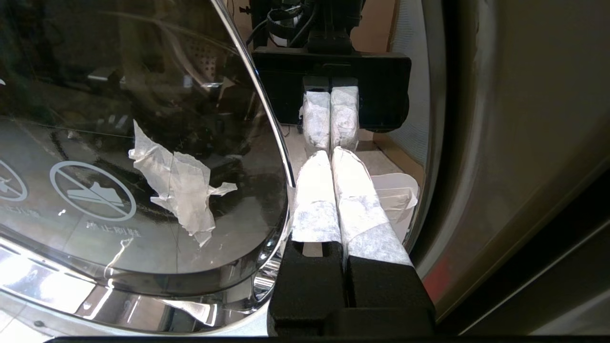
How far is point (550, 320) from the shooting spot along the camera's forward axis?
195 millimetres

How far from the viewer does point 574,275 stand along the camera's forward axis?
17.7 centimetres

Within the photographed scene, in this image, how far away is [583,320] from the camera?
0.586 feet

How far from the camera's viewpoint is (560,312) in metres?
0.19

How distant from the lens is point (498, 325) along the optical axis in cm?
23.4
